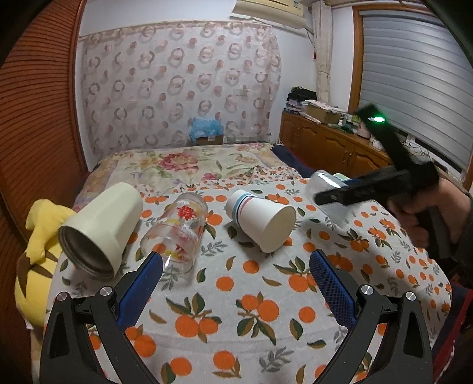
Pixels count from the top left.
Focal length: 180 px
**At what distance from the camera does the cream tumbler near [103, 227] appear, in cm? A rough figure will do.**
16 centimetres.

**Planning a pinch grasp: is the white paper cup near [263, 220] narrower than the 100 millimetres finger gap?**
Yes.

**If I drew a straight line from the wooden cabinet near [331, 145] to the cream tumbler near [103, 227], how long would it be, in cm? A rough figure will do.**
176 centimetres.

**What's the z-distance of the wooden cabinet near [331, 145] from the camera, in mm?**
1479 millimetres.

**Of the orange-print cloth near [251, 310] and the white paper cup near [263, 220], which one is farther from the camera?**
The white paper cup.

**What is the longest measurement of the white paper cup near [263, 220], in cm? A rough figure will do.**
10 centimetres.

